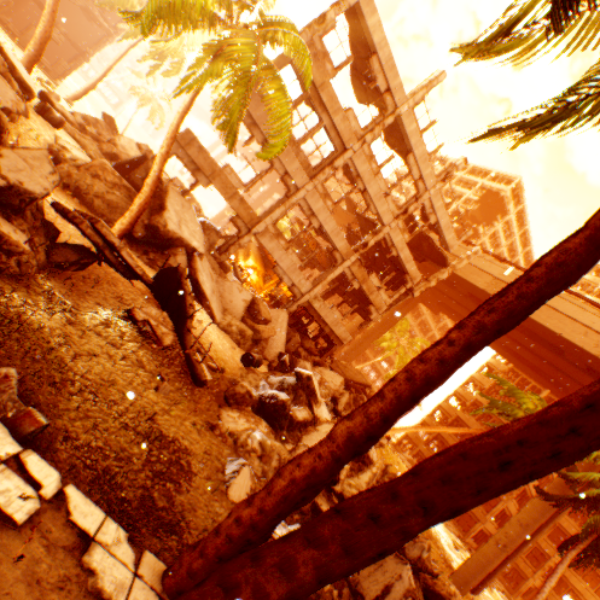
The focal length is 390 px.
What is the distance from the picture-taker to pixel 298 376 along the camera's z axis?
13116 mm

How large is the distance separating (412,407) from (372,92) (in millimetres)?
19859

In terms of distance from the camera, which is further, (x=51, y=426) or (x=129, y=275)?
(x=129, y=275)

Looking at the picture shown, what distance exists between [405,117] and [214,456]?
58.8 feet

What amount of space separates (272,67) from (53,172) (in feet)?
20.6

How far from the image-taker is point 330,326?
23.5 metres

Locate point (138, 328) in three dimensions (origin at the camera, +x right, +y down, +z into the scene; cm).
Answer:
(-376, 69, 946)

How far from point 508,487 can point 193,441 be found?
7048 millimetres

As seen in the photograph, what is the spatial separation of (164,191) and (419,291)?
17264 mm

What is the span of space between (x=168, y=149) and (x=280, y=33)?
173 inches

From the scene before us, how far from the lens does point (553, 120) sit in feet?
8.85

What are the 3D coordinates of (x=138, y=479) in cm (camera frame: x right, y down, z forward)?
(-229, 258, 568)

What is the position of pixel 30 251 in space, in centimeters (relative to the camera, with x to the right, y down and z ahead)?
(-496, -89, 768)

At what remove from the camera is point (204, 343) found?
1184 centimetres

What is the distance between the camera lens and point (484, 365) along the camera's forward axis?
5104cm

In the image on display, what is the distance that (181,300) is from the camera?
1059 centimetres

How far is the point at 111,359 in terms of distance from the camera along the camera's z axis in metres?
7.60

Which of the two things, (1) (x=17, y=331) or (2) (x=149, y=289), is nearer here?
(1) (x=17, y=331)

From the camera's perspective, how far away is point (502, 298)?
342cm

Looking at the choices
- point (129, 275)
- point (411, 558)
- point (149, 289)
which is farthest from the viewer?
point (149, 289)

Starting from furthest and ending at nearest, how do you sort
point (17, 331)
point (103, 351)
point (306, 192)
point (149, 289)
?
point (306, 192), point (149, 289), point (103, 351), point (17, 331)

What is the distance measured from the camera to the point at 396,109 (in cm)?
1855

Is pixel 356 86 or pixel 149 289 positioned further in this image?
pixel 356 86
